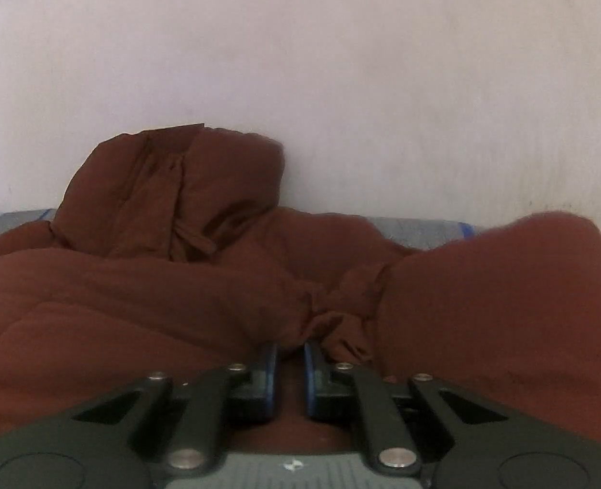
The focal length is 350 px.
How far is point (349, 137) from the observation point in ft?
0.937

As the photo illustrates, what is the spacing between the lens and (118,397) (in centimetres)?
6.9

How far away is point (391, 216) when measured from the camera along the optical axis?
324 millimetres

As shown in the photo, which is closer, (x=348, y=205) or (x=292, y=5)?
(x=292, y=5)

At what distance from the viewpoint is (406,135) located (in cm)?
27.6

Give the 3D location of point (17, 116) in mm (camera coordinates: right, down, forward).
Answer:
(-319, -157, 287)

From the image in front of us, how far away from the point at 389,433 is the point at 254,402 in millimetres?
39

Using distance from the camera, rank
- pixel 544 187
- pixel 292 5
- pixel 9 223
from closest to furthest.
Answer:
pixel 292 5, pixel 544 187, pixel 9 223

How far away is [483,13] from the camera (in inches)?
8.08

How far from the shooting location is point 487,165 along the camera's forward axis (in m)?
0.278

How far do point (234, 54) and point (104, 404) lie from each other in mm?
268

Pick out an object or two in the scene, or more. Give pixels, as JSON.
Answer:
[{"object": "hood", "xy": [181, 191]}]

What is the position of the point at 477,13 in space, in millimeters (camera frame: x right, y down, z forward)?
(141, -183, 206)

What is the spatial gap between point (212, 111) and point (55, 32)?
191 mm

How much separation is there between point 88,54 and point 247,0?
158 millimetres

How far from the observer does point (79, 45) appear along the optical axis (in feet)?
0.804

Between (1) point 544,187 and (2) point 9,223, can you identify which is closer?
(1) point 544,187

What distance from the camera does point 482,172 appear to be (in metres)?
0.283
